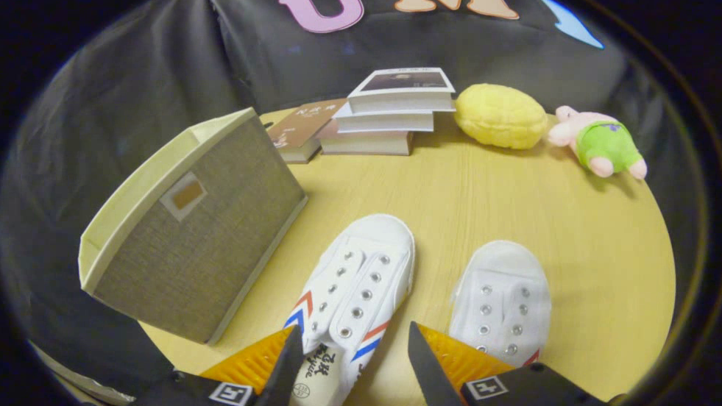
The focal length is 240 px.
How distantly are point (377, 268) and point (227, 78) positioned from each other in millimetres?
1084

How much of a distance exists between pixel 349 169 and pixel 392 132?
102mm

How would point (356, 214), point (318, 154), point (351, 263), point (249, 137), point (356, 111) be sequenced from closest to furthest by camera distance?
point (351, 263)
point (249, 137)
point (356, 214)
point (356, 111)
point (318, 154)

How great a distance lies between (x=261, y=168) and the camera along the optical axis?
27.3cm

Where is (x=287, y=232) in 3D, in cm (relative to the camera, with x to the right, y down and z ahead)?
(-10.2, 4.5, 32.0)

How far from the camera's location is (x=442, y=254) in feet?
0.801

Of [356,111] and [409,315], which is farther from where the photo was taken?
[356,111]

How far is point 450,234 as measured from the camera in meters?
0.260

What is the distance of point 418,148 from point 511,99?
197mm

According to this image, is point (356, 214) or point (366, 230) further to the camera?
point (356, 214)

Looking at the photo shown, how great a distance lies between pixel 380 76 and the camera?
48.5 cm

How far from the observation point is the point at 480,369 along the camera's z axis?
70mm

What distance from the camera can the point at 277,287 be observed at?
25.5 centimetres

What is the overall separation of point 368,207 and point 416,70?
17.19 inches

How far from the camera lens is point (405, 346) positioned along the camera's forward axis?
6.94 inches

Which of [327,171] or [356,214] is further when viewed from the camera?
[327,171]

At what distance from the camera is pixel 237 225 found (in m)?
0.249

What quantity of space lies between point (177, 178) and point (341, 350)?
0.215 meters

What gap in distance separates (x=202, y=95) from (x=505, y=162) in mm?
1056

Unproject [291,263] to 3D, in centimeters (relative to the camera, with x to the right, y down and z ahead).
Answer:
(-8.6, 8.4, 27.8)

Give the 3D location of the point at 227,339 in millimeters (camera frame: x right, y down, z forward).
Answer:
(-159, 177, 208)

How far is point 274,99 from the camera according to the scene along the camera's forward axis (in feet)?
2.970

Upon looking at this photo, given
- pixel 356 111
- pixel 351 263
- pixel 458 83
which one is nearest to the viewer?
pixel 351 263
